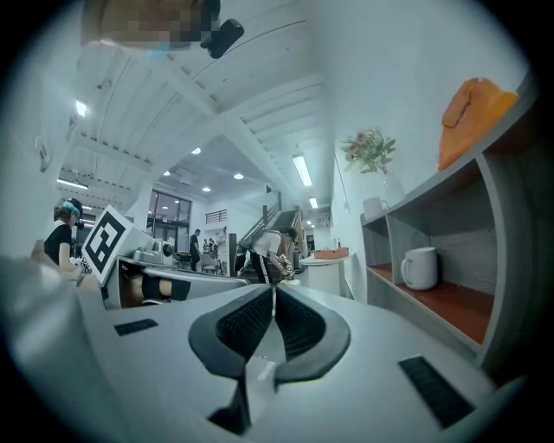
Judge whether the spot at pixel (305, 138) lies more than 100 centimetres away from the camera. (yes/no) yes
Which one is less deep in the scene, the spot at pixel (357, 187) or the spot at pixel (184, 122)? the spot at pixel (357, 187)
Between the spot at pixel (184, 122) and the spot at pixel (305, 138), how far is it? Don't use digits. one hundred ninety-six centimetres
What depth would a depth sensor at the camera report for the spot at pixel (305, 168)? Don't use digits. two hundred thirty-seven centimetres
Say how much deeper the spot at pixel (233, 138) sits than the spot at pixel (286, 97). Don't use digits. thirty-six centimetres
